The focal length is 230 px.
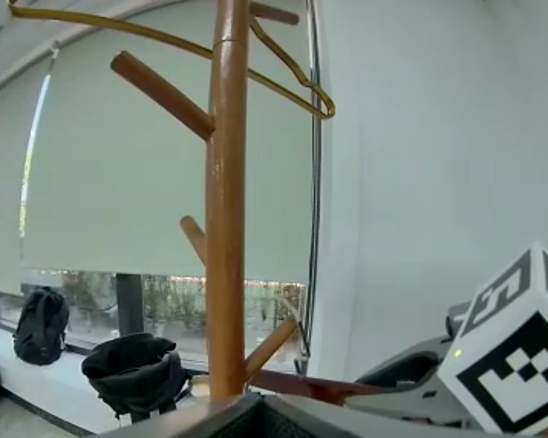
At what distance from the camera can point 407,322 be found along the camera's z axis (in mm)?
688

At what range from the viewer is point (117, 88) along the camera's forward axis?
1.105 m

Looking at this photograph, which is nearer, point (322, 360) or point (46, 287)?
point (322, 360)

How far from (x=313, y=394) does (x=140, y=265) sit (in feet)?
3.279

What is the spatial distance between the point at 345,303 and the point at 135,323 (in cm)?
107.5

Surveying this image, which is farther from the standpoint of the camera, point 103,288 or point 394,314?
point 103,288

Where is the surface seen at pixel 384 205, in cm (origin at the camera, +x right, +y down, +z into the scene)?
(36.3, -5.3, 74.6)

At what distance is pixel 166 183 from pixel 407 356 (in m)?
1.053

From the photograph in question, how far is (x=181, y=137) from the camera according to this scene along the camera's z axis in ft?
3.333

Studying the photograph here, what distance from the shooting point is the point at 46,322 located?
88.6cm

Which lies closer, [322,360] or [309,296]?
[322,360]

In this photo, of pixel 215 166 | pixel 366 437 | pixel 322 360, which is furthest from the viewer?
pixel 322 360

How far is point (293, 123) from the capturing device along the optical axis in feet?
3.334

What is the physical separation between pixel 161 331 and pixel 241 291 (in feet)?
4.123

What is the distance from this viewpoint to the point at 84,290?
111.5 cm

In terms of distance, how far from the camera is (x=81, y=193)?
1018 mm

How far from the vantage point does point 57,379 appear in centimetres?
68.8

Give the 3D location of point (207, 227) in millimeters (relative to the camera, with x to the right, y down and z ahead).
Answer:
(-52, 5, 178)

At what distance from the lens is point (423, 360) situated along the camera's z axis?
16.4 cm

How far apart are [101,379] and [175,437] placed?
89.9 cm

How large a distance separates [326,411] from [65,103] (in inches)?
75.52

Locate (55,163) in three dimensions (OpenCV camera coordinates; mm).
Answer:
(-1268, -417, 1068)

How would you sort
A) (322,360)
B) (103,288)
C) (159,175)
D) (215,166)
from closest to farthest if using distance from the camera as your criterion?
(215,166) < (322,360) < (159,175) < (103,288)
